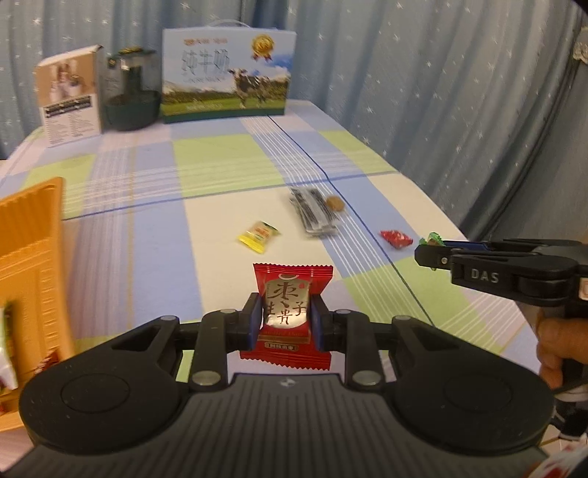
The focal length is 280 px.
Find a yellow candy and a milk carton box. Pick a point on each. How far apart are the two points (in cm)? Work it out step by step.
Yellow candy: at (259, 235), depth ≈ 30.3 cm
Milk carton box: at (228, 73), depth ≈ 48.3 cm
Gap across the image ≈ 33.8 cm
Depth gap = 48.3 - 30.3 = 18.0 cm
Straight-line distance = sqrt(gap across the image^2 + depth gap^2) = sqrt(33.8^2 + 18.0^2) = 38.3 cm
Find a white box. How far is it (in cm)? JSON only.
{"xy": [70, 96], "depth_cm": 35.7}
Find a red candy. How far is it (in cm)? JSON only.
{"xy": [395, 238], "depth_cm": 32.5}
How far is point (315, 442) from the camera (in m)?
0.04
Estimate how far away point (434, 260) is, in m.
0.20
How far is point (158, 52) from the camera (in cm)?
40.9
